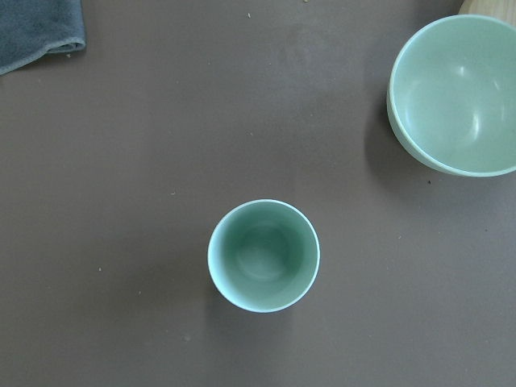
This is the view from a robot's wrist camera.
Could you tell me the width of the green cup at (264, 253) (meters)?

0.076 m.

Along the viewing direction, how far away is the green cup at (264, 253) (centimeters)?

33.4 cm.

